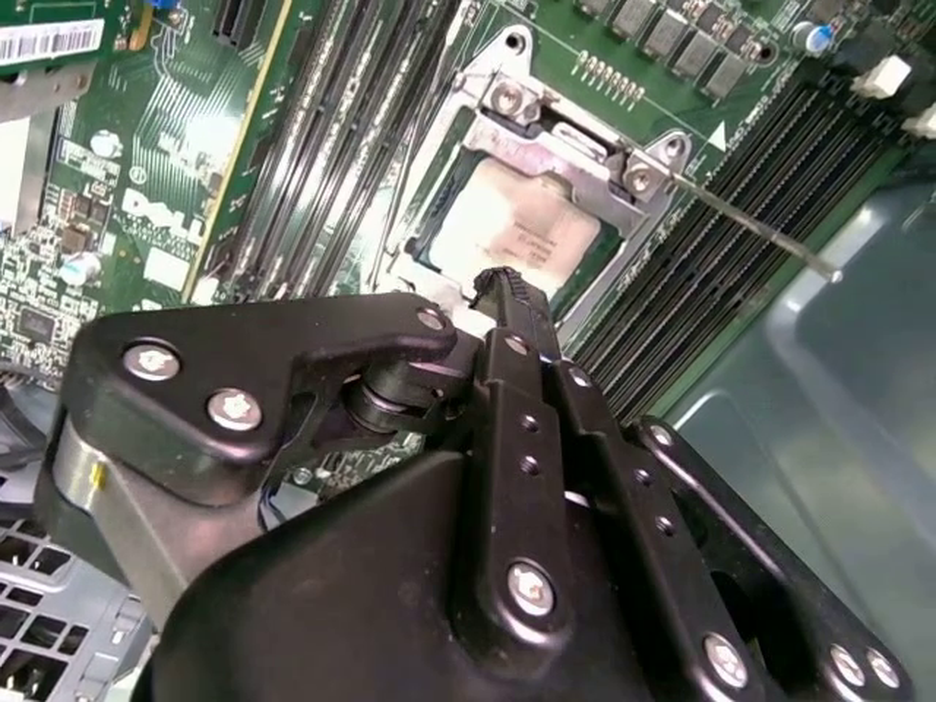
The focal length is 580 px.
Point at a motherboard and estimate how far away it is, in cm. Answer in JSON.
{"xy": [252, 149], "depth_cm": 15.4}
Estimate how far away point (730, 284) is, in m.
0.196
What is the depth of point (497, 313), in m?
0.150
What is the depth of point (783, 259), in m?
0.188
